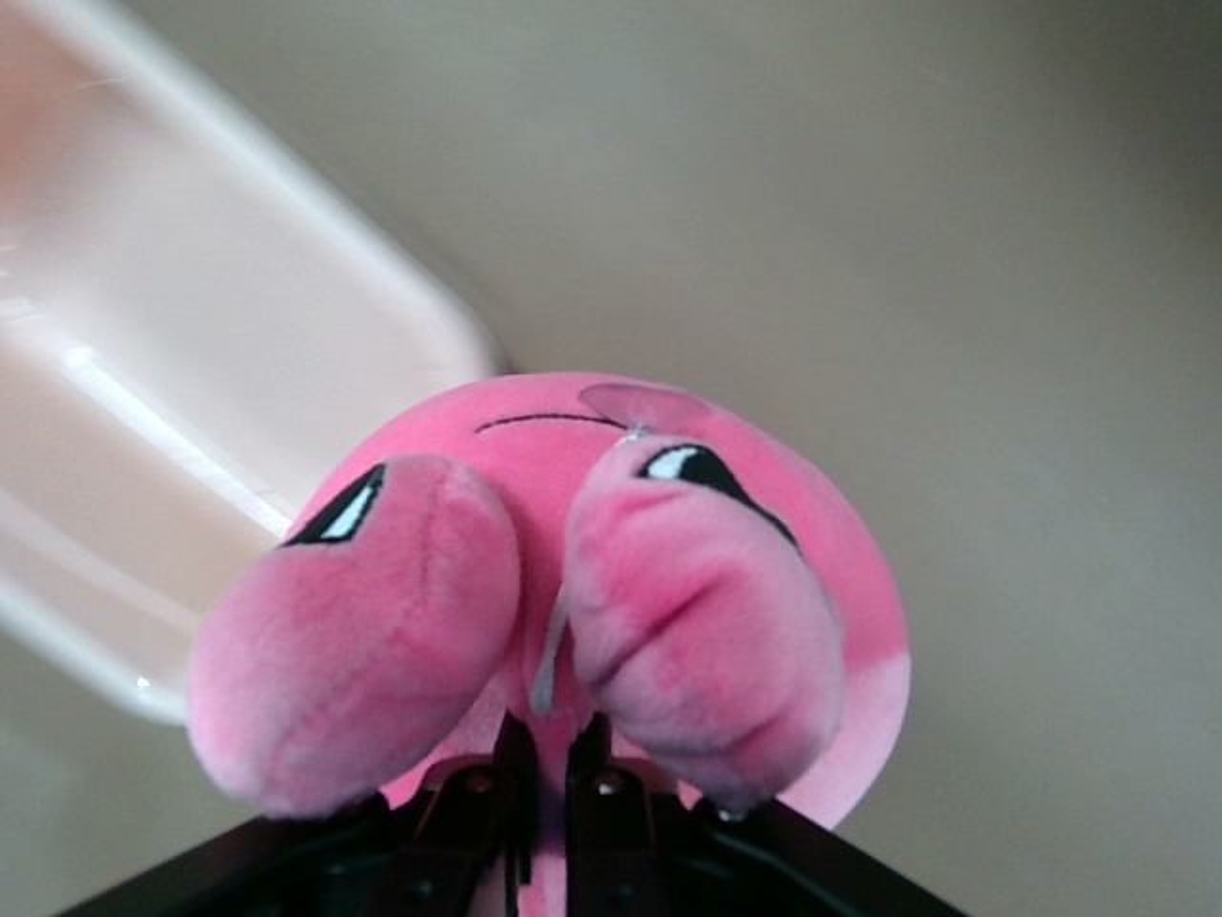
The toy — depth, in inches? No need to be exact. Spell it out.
Six inches

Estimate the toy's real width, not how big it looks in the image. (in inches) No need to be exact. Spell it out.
Four inches

